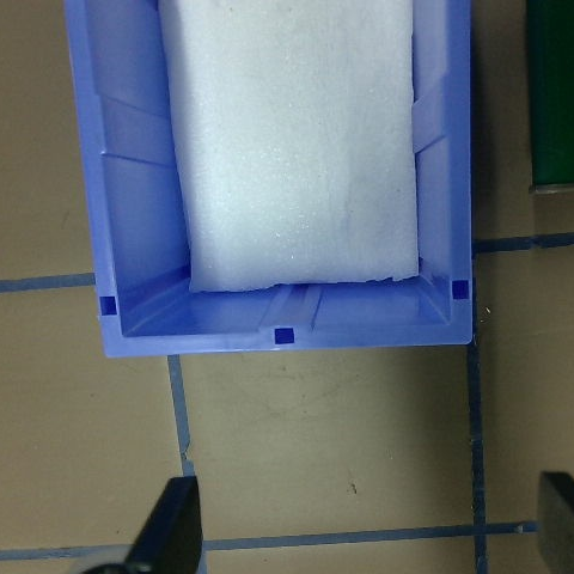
vertical distance from gripper axis to the white foam at (292, 95) (gripper frame)?
Up 16.4 centimeters

Please estimate how far the white foam at (292, 95) lies ahead of the gripper tips along its pointing axis.
Approximately 23.9 centimeters

Should the TCP slide left or right to align with the white foam at (292, 95)?
Left

